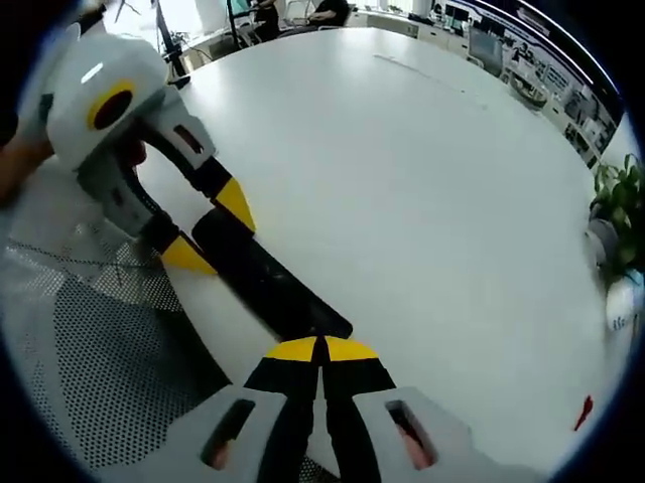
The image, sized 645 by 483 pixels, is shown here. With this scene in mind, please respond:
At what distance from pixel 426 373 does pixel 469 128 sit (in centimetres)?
33.3

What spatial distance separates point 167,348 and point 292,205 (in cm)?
16.7

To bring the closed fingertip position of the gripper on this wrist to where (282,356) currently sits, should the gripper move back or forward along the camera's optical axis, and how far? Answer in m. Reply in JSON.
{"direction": "back", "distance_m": 0.046}

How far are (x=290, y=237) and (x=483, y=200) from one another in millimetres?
205

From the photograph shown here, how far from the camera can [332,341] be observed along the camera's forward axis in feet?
0.312

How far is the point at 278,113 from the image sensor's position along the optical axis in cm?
24.9

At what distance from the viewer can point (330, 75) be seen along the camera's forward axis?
0.995 ft

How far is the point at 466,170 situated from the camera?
19.6 centimetres

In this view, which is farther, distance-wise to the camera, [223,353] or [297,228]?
[297,228]

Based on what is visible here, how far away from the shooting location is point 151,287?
0.149 metres

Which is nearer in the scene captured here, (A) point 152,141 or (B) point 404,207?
(A) point 152,141

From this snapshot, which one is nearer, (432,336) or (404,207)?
(432,336)

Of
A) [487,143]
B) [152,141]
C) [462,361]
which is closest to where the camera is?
[152,141]

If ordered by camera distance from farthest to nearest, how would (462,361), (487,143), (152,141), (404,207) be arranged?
(487,143) > (404,207) > (462,361) > (152,141)

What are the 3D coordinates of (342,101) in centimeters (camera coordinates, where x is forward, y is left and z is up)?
(25.7, -3.1, 20.3)

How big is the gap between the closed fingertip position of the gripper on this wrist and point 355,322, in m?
0.018

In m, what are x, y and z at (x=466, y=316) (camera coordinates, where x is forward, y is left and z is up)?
(0.134, -0.117, -0.060)

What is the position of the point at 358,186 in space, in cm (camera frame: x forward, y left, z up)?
(18.8, -3.4, 5.0)

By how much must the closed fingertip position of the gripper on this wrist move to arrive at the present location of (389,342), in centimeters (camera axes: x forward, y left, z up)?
(0.4, -3.7, -1.6)

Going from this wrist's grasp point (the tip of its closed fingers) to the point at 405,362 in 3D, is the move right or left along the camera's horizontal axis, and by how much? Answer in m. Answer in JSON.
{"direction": "right", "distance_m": 0.049}

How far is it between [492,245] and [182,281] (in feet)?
0.946

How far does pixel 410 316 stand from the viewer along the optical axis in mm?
139

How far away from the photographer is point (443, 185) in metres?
0.187

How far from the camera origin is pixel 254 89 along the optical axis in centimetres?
29.7

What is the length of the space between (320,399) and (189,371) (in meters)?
0.102

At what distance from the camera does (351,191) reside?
18.6cm

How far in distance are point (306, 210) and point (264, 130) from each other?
0.138m
